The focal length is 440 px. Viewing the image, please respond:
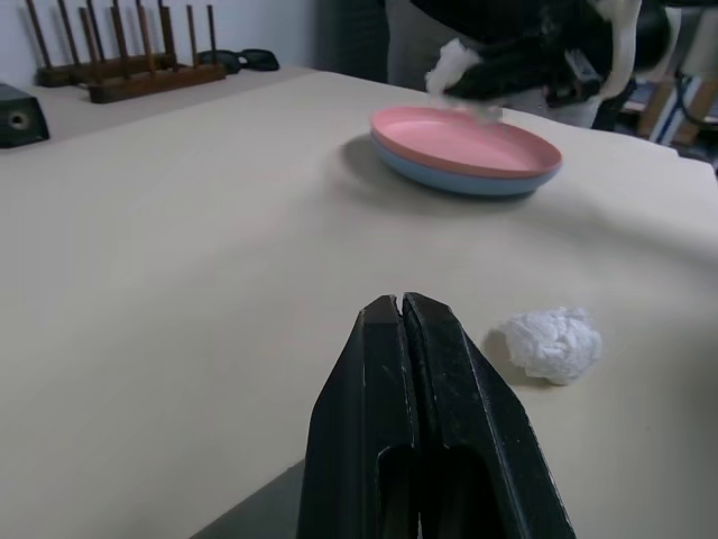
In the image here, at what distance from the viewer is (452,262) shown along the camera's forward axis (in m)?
0.32

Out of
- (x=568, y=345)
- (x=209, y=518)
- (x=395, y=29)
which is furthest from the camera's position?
(x=395, y=29)

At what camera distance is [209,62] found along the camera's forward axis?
72.4 centimetres

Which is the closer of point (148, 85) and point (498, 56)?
point (498, 56)

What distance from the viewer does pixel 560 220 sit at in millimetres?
384

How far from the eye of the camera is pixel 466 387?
0.213 ft

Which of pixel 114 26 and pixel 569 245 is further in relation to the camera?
pixel 114 26

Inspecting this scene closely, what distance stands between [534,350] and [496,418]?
7.08 inches

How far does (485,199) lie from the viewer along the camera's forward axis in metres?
0.40

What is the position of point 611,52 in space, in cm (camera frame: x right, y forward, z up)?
(17.1, 29.9, 15.1)

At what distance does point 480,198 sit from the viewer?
0.41 m

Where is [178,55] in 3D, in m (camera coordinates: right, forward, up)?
(-0.313, 0.746, 0.372)

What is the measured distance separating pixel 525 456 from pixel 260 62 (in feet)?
2.79

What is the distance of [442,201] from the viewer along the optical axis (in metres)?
0.39

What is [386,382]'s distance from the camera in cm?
6.5

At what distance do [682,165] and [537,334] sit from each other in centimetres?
46.8

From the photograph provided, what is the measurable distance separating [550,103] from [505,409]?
0.32 m
